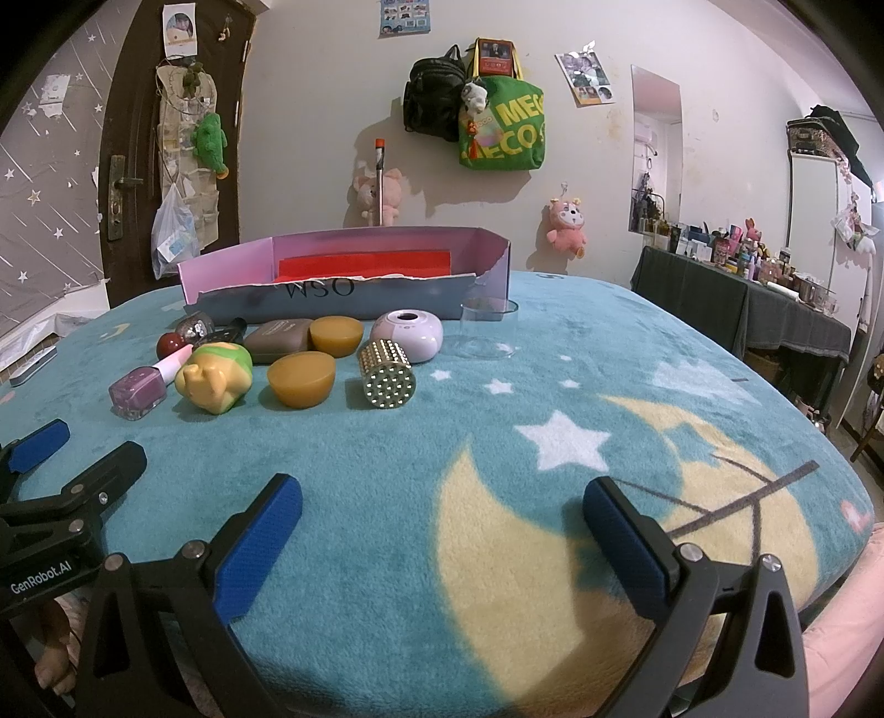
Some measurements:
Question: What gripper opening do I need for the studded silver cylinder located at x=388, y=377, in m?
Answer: 0.024

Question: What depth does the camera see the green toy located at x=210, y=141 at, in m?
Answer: 0.728

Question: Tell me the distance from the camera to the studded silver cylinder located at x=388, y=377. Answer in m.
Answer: 0.159

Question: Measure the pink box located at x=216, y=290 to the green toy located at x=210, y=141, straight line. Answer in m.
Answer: 1.082

